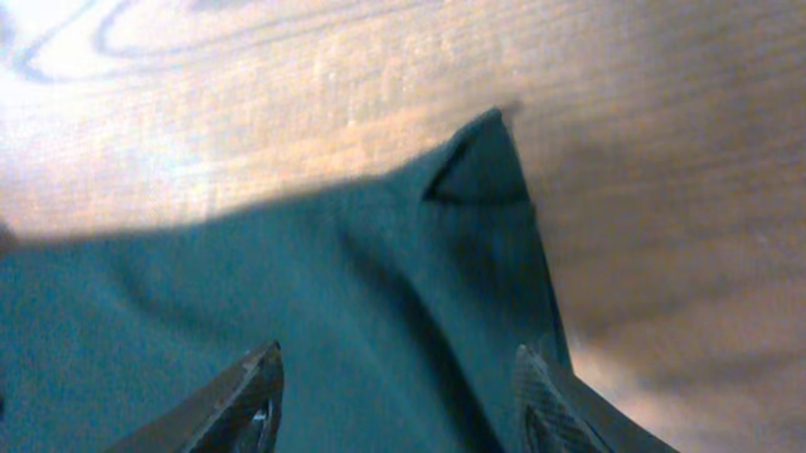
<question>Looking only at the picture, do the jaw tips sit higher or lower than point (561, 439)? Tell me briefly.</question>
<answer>The jaw tips are higher in the picture.</answer>
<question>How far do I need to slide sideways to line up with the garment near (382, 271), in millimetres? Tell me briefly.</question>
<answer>About 8 mm to the left.</answer>
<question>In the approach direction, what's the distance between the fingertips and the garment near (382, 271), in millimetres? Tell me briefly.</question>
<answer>About 83 mm.</answer>
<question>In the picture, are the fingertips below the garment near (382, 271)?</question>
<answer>Yes.</answer>
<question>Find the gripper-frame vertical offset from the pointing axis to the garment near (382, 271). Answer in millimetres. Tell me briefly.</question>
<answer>The gripper should go 22 mm down.</answer>
